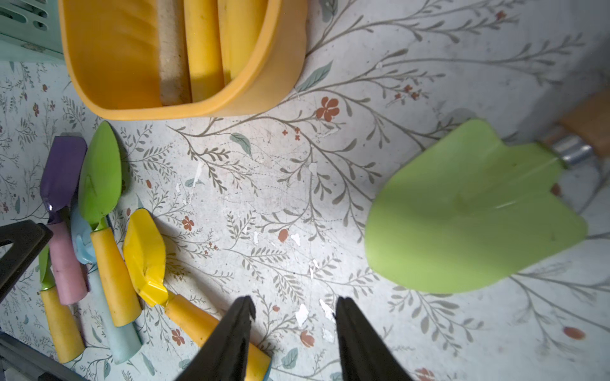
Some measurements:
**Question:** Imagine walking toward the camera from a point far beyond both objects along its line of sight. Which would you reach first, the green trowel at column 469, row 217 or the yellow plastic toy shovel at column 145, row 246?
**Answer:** the yellow plastic toy shovel

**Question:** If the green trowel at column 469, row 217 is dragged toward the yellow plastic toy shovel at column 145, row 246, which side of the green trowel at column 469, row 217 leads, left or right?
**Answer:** left

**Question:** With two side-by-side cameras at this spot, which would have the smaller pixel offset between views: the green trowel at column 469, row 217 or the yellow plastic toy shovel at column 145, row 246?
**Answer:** the yellow plastic toy shovel

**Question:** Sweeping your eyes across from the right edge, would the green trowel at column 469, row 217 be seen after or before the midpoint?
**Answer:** before

